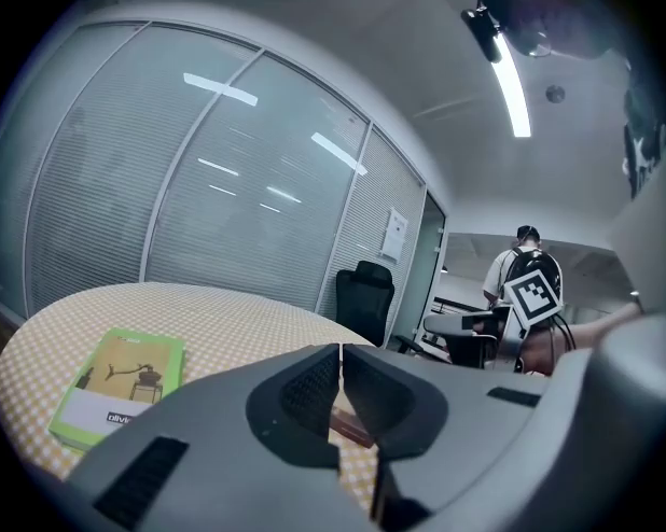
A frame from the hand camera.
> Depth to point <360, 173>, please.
The distance between the lens and point <360, 173> is 47.7 inches.
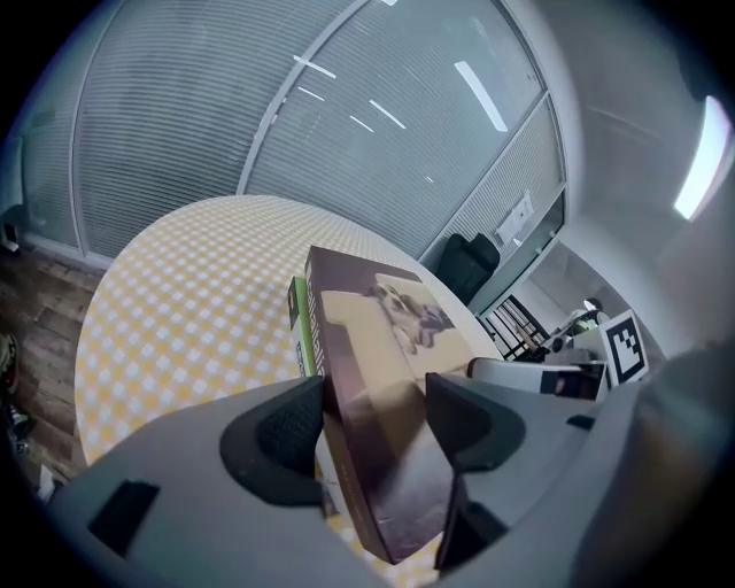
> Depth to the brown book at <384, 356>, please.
The distance between the lens and the brown book at <384, 356> is 4.3 inches.
